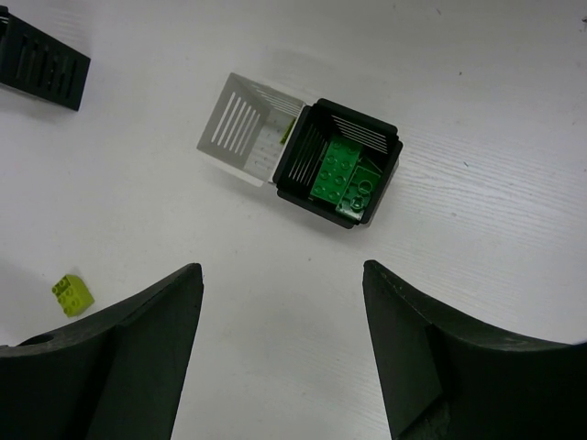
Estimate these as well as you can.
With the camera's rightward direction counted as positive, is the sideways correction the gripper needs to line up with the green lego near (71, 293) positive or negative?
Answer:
negative
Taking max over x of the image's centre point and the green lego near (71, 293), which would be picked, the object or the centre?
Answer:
the centre
